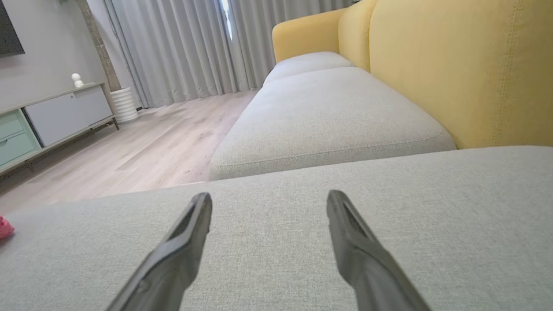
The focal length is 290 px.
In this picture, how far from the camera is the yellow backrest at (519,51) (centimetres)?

Depth: 48.2 centimetres.

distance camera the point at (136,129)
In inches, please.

Close to 109.2 inches.

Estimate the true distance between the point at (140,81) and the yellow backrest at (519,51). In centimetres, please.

Estimated: 408.0 centimetres.

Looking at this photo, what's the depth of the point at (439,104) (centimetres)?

Roughly 70.6 centimetres from the viewpoint.

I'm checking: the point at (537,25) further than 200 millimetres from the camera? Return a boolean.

True

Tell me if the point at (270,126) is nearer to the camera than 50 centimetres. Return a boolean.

False

